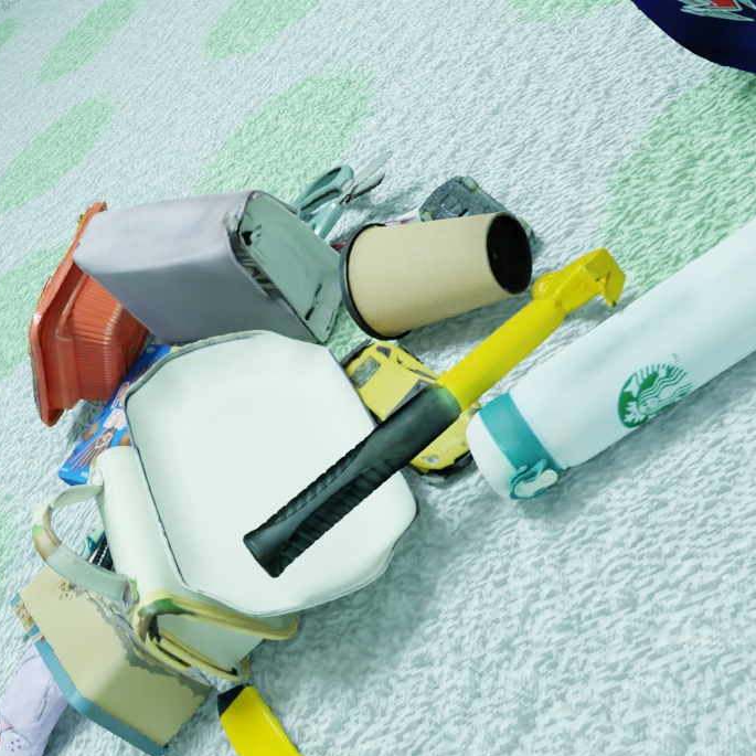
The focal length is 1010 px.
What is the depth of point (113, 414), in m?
0.927
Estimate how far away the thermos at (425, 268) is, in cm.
75.9
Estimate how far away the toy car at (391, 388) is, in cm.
72.8
